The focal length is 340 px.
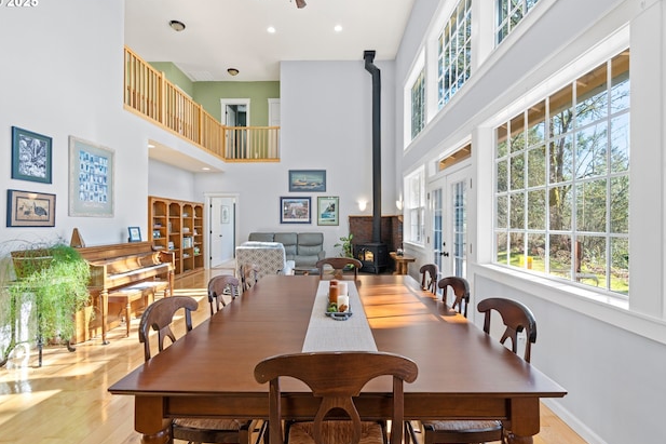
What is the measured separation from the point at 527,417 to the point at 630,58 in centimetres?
167

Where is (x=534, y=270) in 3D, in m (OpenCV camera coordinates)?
(1.52, 0.37, 2.55)

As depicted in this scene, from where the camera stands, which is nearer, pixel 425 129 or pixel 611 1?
pixel 611 1

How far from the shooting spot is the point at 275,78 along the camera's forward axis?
913cm

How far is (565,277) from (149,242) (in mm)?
4962

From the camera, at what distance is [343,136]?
8.30m

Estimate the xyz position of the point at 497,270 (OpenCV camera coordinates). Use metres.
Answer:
(1.42, 0.42, 2.92)

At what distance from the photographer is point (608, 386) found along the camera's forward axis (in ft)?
5.68

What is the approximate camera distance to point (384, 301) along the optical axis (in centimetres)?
212

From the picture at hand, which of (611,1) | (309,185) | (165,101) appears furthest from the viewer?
(309,185)

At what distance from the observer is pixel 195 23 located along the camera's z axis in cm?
664

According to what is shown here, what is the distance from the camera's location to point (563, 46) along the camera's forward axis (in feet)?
6.50

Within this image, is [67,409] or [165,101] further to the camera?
[165,101]

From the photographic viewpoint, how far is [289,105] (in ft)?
27.3

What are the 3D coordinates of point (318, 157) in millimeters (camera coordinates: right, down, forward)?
(-345, -1586, 8327)

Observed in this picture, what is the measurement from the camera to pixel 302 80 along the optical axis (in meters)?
8.29

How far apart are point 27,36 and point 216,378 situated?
4070 millimetres

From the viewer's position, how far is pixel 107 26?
4408 mm

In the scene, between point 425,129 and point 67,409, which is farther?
point 425,129

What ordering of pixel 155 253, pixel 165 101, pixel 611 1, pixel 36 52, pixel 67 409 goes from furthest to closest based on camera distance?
pixel 165 101, pixel 155 253, pixel 36 52, pixel 67 409, pixel 611 1

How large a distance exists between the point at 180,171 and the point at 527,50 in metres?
7.48

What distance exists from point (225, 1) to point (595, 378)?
279 inches

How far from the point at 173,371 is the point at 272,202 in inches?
292
